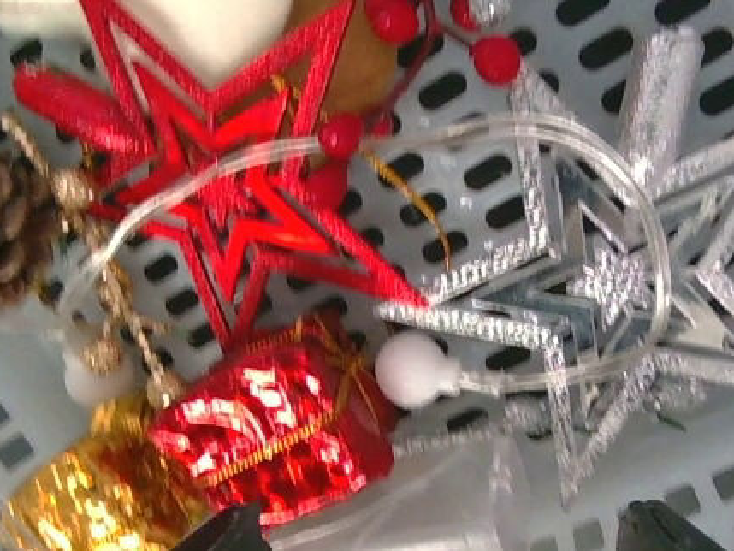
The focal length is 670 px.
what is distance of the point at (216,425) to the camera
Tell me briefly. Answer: Maybe 142 millimetres.
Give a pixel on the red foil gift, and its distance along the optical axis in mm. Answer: (272,421), 139 millimetres
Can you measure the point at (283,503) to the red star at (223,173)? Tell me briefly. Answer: 71 millimetres or so.
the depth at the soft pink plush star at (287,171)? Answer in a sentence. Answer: I can't spot any soft pink plush star.
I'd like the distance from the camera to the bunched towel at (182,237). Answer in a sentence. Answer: There isn't a bunched towel in this view.
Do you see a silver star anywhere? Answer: Yep.
